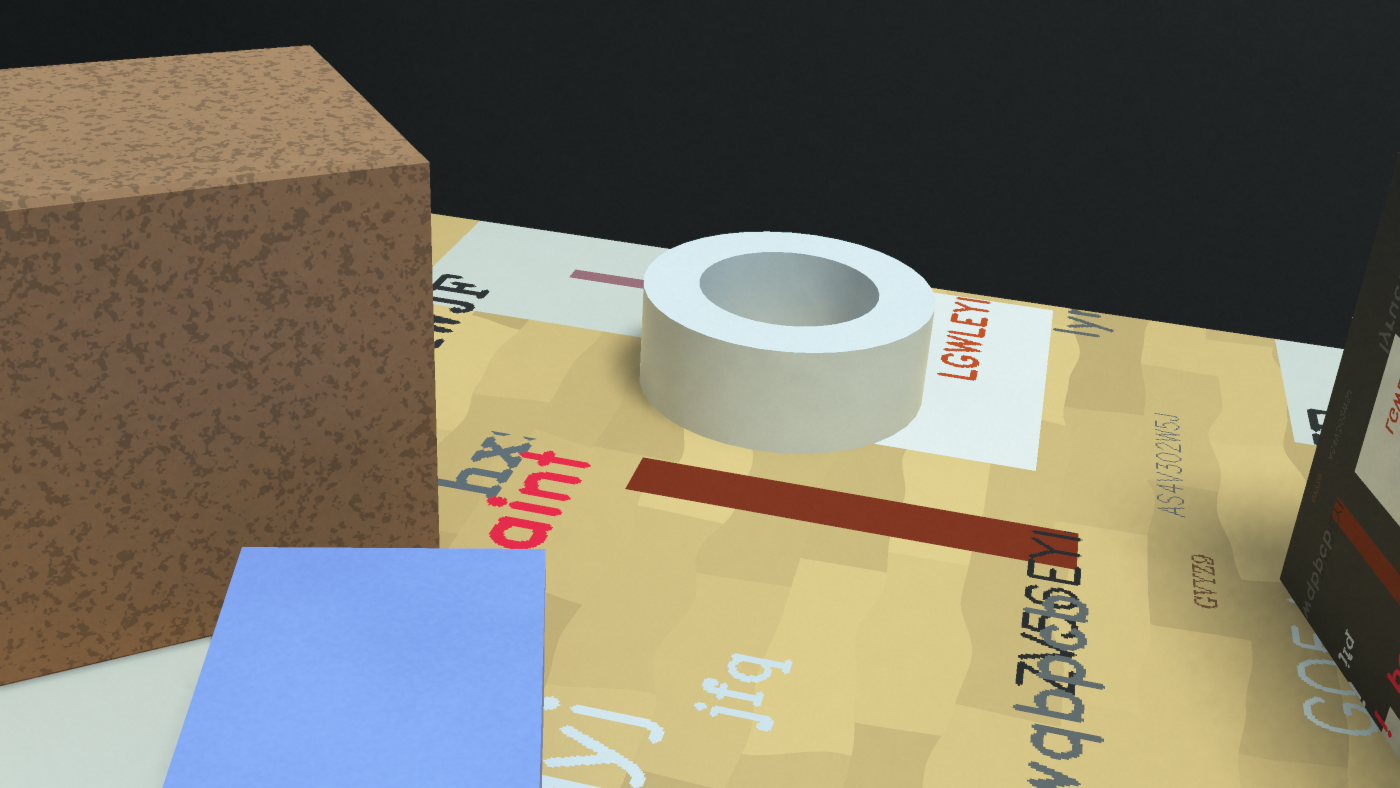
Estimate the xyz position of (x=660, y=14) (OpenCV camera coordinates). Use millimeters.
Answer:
(-14, -130, 537)

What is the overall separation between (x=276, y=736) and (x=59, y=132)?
0.084 metres

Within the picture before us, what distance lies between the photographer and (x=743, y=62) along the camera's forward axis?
1.763 ft

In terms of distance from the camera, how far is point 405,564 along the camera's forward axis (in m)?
0.187

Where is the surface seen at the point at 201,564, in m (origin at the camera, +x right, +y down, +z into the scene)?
(-0.065, 0.022, 0.204)

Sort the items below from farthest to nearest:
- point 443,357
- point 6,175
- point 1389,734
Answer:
point 443,357
point 1389,734
point 6,175

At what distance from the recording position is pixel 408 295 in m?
0.201

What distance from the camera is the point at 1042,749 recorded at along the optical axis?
0.200 metres

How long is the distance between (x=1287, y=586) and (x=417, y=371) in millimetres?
132

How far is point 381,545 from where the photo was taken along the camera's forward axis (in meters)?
0.216

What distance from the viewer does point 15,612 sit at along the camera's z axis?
0.639ft

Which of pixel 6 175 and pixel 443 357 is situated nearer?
pixel 6 175

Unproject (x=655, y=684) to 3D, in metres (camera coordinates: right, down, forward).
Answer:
(-0.006, 0.039, 0.207)

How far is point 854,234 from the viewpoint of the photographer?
556 mm

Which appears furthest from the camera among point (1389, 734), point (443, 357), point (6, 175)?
point (443, 357)

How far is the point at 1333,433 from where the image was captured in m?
0.220

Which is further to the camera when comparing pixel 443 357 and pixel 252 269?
pixel 443 357

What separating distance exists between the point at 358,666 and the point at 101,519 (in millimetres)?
47

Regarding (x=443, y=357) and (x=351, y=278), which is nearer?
(x=351, y=278)

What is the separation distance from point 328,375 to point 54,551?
1.56 inches

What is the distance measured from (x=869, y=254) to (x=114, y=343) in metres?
0.149

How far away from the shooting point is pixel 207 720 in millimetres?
161
